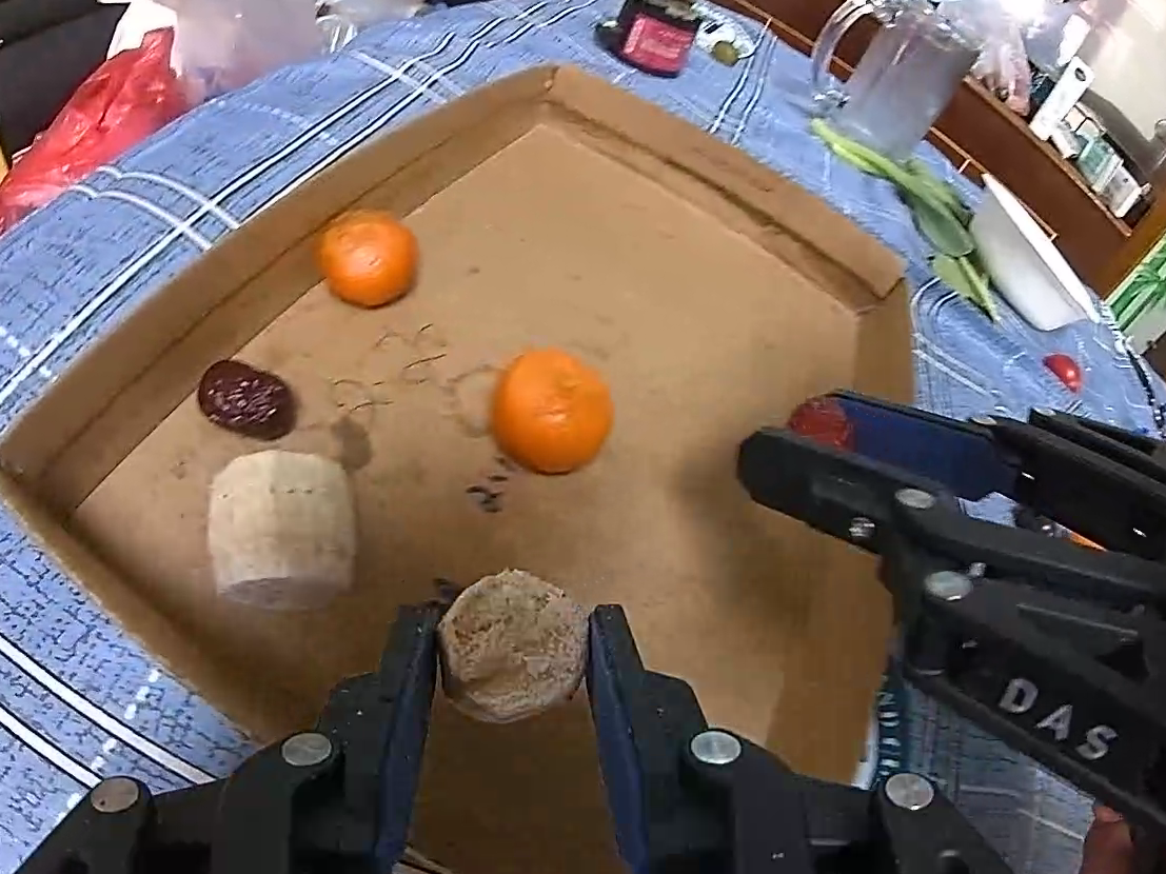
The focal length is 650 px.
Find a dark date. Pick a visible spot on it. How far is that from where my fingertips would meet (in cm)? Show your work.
Where the fingertips would meet: pixel (510, 622), depth ≈ 13.1 cm
Dark date: pixel (245, 399), depth ≈ 16.0 cm
Forward = object depth - fingertip depth = 16.0 - 13.1 = 2.9 cm
Right of the fingertips ≈ -6.9 cm
Down from the fingertips ≈ -4.9 cm
Distance = √(forward² + right² + down²) = √(2.9² + (-6.9)² + (-4.9)²) = 8.9 cm
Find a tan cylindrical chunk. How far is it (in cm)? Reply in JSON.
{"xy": [511, 661], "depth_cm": 10.7}
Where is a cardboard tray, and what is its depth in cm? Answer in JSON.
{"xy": [882, 294], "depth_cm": 27.2}
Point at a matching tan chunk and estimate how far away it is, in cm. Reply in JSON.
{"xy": [280, 528], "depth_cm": 12.7}
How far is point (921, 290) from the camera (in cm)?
32.2
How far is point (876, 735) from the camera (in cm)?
17.1
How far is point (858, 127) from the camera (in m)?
0.417
